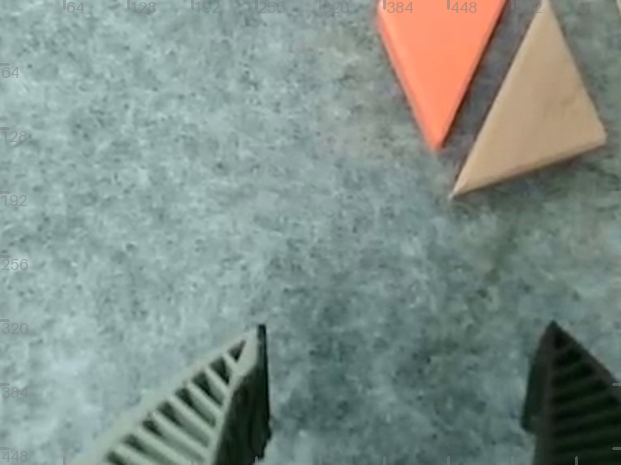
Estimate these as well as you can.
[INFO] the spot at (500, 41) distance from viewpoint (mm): 155
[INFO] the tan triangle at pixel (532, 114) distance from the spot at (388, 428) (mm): 65
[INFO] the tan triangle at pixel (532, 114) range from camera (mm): 141
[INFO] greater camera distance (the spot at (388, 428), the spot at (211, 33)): spot at (211, 33)
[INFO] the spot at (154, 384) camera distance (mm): 134
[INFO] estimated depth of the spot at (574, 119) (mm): 141
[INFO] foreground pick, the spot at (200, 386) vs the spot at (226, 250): spot at (200, 386)
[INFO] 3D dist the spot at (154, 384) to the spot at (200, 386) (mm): 28
